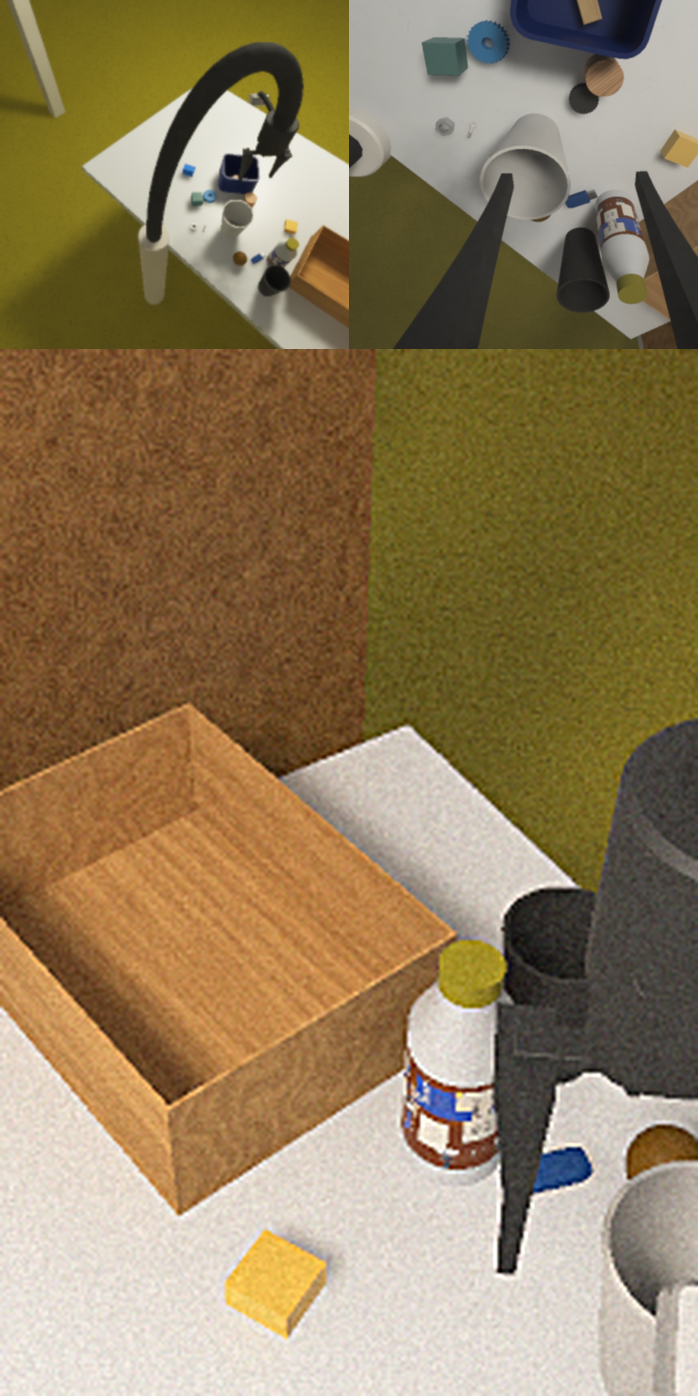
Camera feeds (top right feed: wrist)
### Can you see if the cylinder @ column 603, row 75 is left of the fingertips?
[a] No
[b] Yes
[a] No

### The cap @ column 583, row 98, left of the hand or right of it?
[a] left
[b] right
[b] right

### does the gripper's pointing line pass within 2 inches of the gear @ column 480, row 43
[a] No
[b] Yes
[a] No

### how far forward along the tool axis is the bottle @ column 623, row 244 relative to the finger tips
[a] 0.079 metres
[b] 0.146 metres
[a] 0.079 metres

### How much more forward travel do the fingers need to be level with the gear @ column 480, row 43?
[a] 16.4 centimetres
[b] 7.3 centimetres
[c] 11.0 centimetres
[a] 16.4 centimetres

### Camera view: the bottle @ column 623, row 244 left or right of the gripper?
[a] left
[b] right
[b] right

